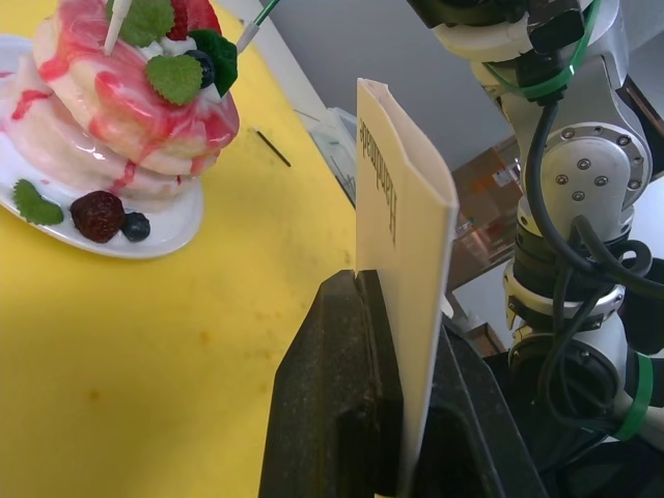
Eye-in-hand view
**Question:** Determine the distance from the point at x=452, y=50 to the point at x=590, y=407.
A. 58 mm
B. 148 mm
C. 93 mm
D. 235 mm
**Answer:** D. 235 mm

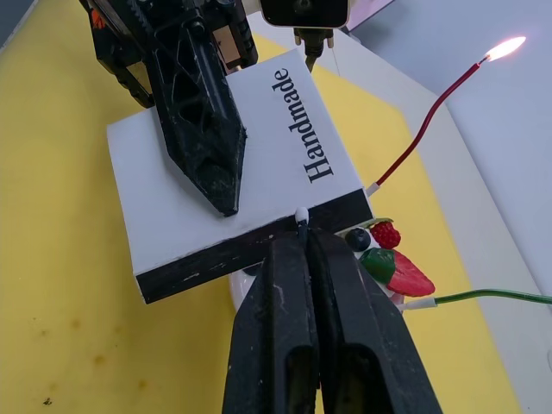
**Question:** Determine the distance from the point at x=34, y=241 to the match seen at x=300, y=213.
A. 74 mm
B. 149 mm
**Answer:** B. 149 mm

